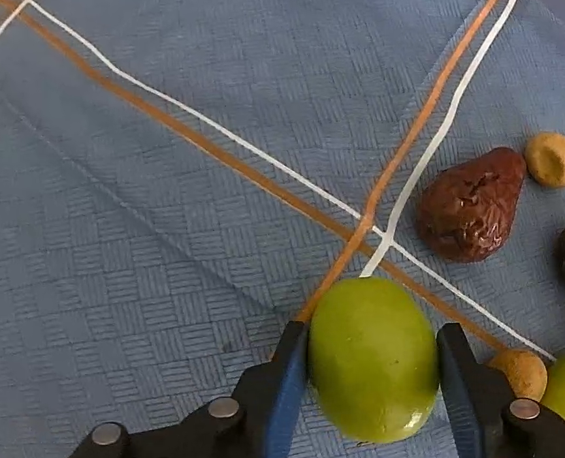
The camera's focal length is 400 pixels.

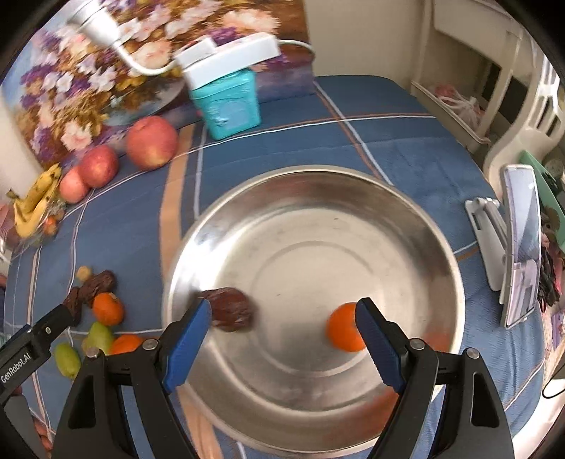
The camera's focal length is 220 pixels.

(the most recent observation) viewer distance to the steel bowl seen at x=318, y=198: 188 mm
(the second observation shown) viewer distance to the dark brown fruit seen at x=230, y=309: 140 mm
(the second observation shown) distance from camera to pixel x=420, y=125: 241 mm
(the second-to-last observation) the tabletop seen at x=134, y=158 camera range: 132 mm
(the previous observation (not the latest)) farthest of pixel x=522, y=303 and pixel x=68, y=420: pixel x=522, y=303
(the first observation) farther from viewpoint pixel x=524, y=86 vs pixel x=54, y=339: pixel x=524, y=86
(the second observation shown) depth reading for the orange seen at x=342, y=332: 125 mm
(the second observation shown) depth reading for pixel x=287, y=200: 189 mm
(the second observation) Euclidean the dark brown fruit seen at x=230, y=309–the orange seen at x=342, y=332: 76 mm
